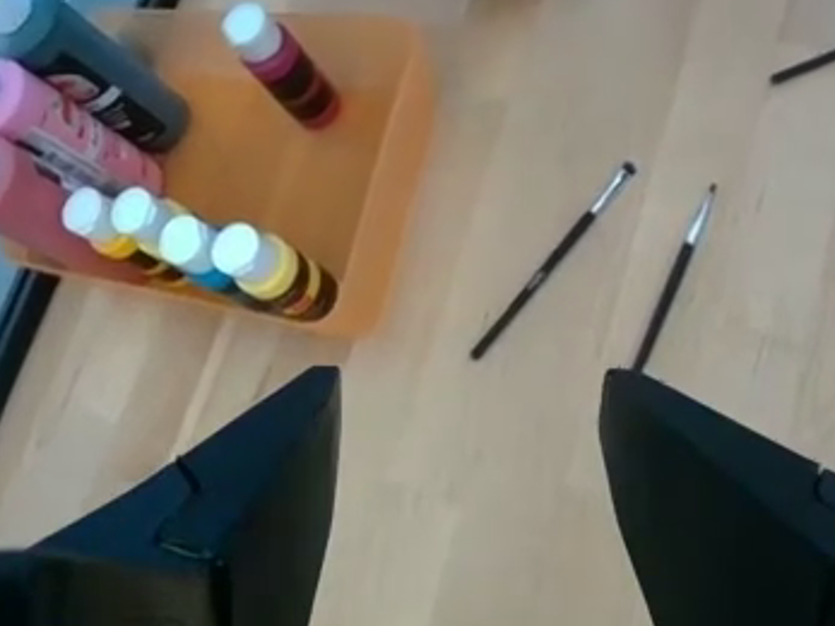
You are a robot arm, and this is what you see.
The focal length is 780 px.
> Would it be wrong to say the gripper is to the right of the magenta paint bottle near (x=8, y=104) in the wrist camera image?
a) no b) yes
a) no
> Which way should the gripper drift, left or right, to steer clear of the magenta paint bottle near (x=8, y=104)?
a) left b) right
b) right
